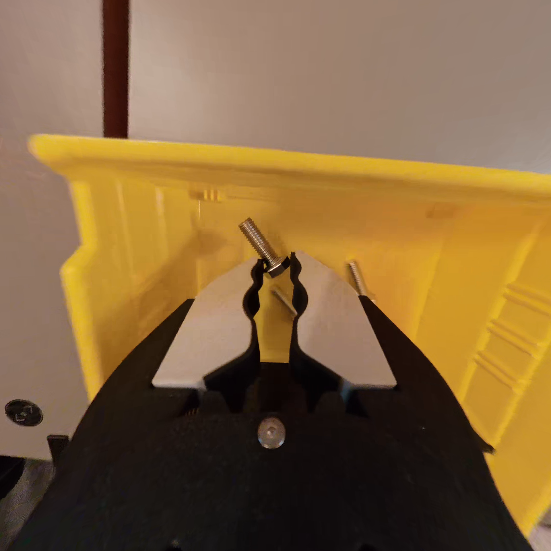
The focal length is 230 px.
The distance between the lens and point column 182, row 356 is 3 in.
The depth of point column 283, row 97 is 6 in.
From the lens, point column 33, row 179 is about 6 in away.
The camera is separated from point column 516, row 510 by 5 in.
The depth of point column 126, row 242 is 4 in.
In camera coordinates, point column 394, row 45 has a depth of 6 in.
